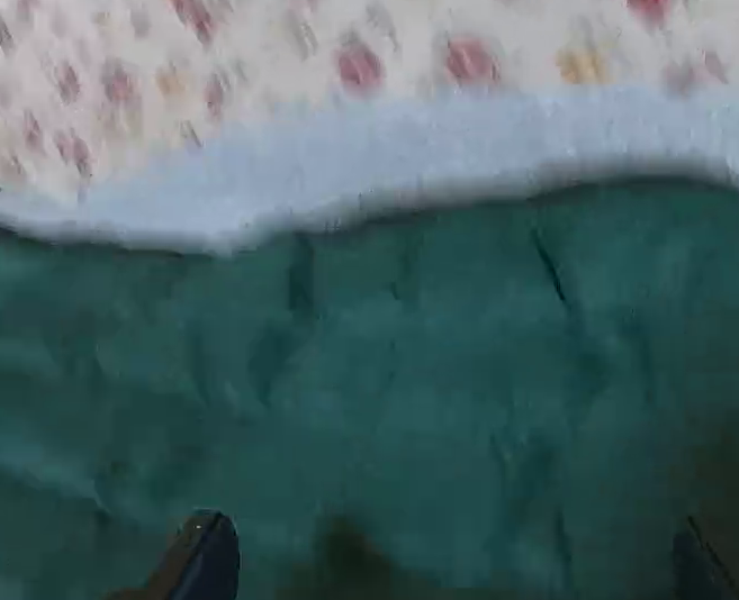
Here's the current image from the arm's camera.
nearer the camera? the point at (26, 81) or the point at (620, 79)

point at (620, 79)

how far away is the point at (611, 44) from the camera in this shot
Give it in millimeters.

289

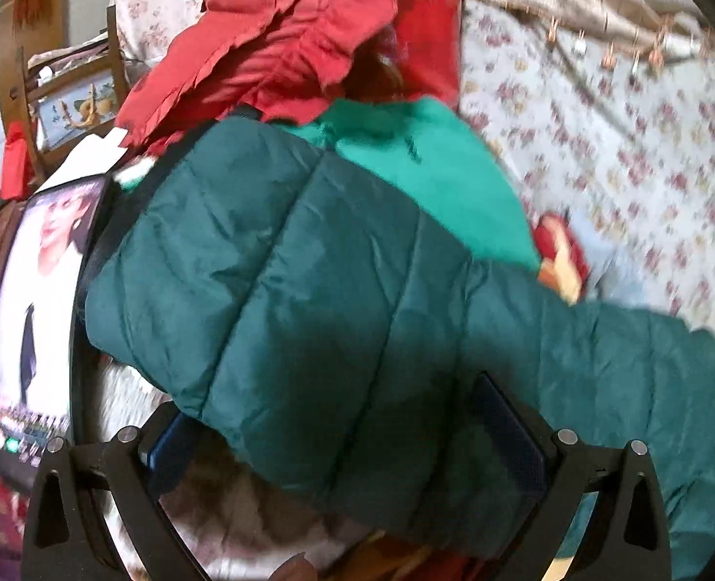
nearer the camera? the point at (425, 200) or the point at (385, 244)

point at (385, 244)

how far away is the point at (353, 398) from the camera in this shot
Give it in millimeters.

86

